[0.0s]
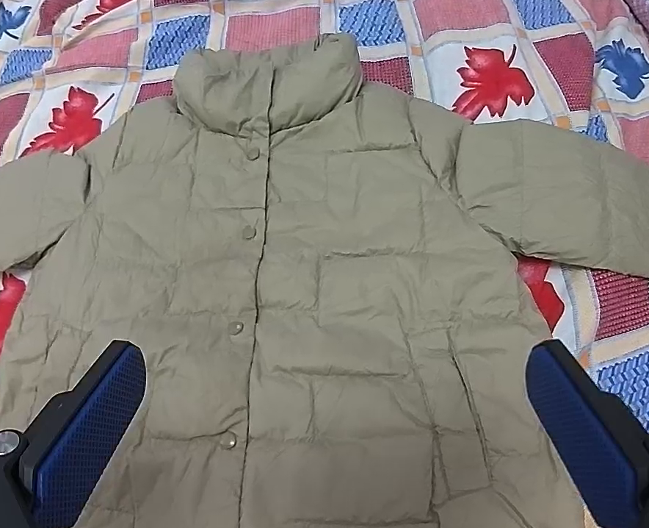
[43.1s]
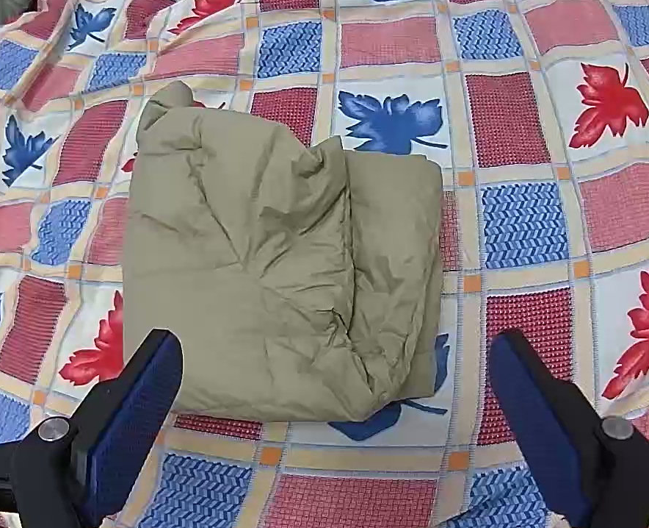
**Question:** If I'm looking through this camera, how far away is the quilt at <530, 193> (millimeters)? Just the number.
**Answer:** 463

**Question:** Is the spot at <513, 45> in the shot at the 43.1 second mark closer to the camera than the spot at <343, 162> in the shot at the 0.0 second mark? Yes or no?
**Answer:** No

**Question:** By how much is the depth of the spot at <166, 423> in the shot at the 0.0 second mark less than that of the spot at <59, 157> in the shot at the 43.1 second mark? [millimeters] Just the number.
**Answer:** 233

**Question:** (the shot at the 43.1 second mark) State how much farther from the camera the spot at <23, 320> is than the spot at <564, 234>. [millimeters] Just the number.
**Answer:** 68

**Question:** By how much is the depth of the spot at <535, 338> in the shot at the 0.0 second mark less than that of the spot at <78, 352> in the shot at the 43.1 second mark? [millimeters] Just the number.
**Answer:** 108

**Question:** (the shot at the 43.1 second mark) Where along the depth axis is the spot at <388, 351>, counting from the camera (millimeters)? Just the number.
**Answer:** 343

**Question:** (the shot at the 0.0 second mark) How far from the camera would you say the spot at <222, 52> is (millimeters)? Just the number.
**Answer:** 533

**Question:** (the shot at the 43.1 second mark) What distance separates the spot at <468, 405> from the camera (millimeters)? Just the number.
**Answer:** 393

